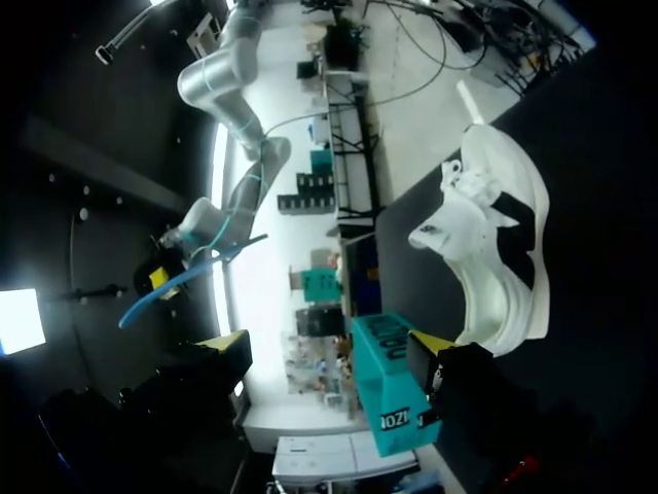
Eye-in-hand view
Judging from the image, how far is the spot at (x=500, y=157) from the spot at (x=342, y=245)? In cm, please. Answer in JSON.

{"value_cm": 245.0}

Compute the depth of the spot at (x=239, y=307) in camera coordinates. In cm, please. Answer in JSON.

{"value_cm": 315.4}

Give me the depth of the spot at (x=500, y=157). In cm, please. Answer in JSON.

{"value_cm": 17.4}

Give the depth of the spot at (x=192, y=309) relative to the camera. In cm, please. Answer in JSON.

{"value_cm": 283.9}

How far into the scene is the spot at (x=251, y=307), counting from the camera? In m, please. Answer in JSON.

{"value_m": 3.162}

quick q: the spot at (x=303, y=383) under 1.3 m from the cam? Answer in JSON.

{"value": false}

